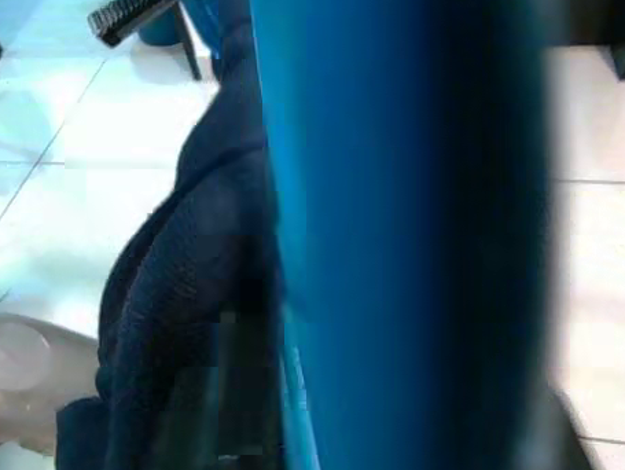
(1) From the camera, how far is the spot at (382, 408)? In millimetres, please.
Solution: 88 millimetres
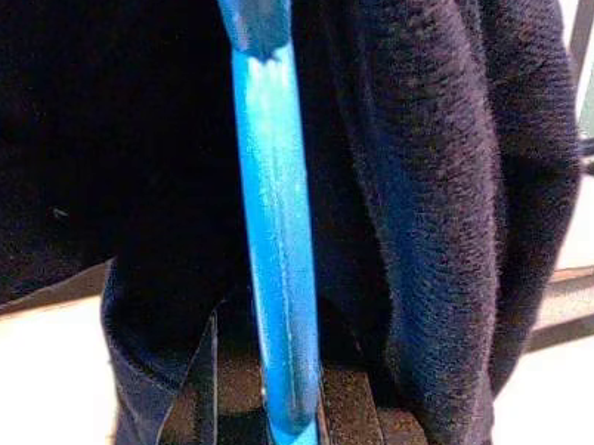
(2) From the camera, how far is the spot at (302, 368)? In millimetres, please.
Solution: 65 millimetres
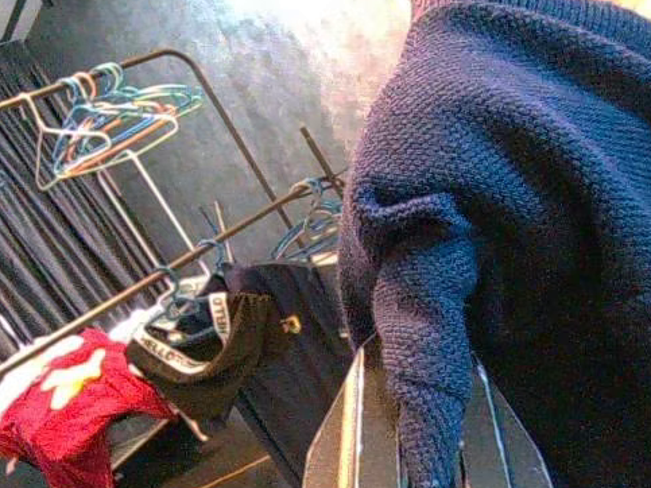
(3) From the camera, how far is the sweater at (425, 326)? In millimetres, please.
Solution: 75 millimetres
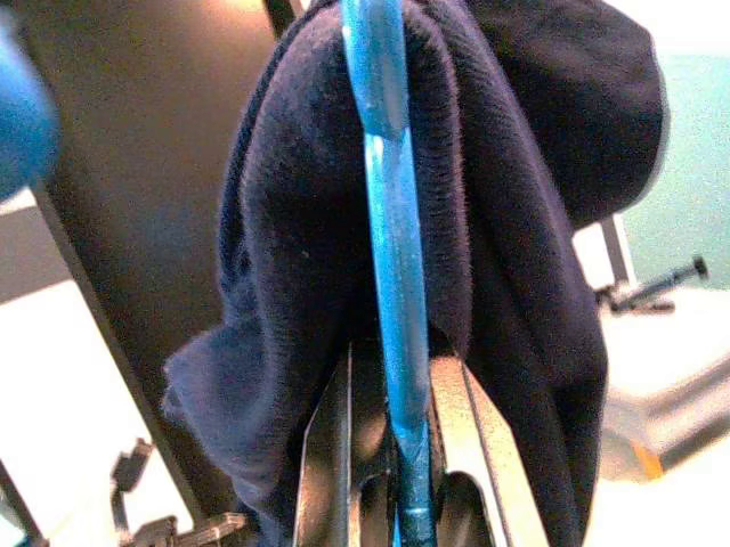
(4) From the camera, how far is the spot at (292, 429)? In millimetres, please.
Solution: 98 millimetres
